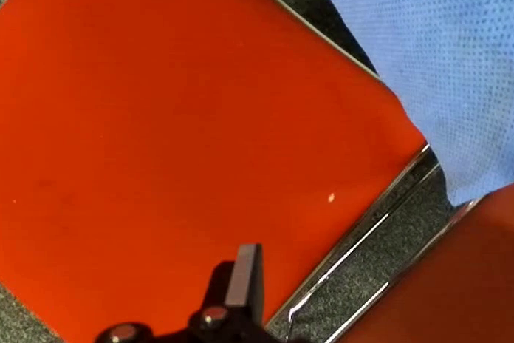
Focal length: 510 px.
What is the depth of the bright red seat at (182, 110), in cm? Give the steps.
True size ~ 42.3 cm
Endpoints: (20, 302), (275, 1)
Apparent size = sqrt((275 - 20)**2 + (302 - 1)**2) = 394 px
Distance from the camera = focal length * true size / apparent size = 510 * 42.3 / 394 = 54.8 cm
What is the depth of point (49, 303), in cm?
54.6
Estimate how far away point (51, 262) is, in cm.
54.1
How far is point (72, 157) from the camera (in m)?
0.530
